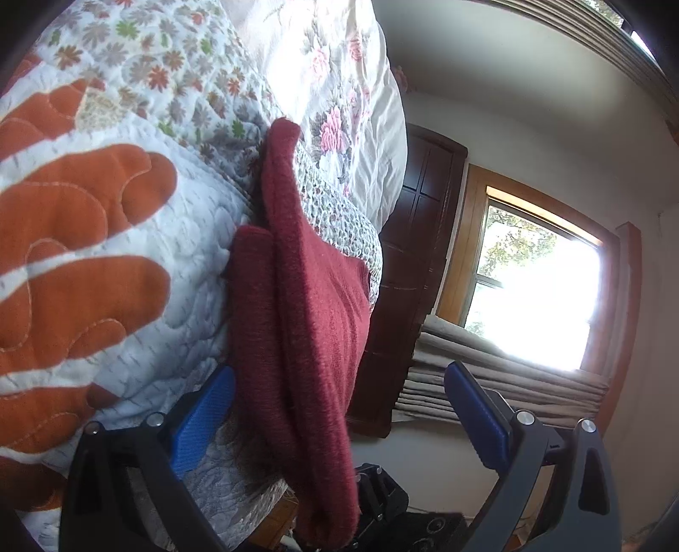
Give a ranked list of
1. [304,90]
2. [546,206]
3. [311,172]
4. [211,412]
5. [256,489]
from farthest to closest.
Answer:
[546,206], [304,90], [311,172], [256,489], [211,412]

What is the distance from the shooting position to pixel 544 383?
1072 mm

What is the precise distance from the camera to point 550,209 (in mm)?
1260

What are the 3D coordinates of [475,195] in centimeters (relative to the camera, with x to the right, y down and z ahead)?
(83.9, -57.9, 138.5)

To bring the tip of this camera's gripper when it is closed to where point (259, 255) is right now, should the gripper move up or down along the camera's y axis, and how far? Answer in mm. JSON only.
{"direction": "up", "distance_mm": 51}

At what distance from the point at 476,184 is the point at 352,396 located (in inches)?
57.66

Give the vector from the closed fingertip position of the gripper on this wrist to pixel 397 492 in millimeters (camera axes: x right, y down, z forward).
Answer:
(55, 160, 60)

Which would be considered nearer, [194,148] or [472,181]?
[194,148]

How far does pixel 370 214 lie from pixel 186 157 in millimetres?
990

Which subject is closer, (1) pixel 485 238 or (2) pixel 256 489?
(2) pixel 256 489

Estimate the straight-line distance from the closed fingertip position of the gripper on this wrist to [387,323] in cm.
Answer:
122.2

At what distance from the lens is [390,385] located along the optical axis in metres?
1.303

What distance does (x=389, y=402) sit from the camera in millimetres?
1297

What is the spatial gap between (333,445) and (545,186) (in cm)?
201.7

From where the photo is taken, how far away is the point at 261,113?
0.151m

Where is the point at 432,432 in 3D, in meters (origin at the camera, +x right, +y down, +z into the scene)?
(0.545, 0.847, 1.305)

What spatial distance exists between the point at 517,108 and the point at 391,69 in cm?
99.7

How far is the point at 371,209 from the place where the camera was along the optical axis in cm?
101.7

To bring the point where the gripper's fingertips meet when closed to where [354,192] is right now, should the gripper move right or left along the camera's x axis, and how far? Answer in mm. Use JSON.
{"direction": "right", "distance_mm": 48}

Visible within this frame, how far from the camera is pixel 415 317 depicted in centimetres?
132.5

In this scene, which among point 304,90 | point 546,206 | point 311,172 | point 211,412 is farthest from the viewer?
point 546,206

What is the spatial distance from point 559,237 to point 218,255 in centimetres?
210.0

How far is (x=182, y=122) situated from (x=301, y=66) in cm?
47.9

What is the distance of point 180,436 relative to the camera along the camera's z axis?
6.2cm

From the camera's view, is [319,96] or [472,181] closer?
[319,96]

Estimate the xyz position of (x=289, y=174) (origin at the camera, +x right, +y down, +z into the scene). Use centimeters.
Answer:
(-2.9, -6.6, 13.7)

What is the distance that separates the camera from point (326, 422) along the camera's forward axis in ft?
0.381
